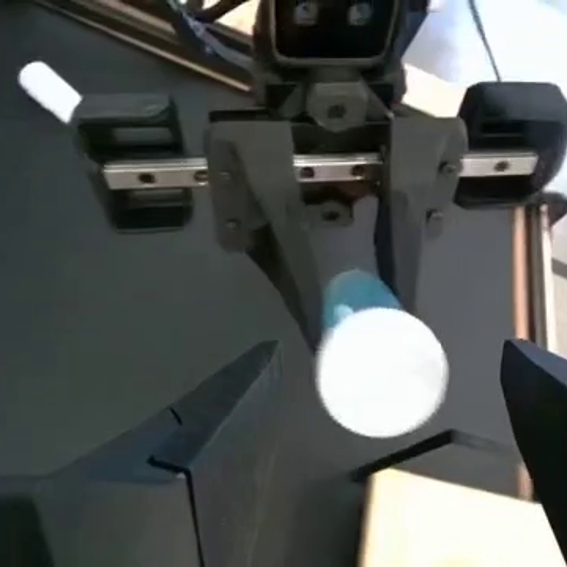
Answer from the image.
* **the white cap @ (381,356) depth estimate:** 10cm
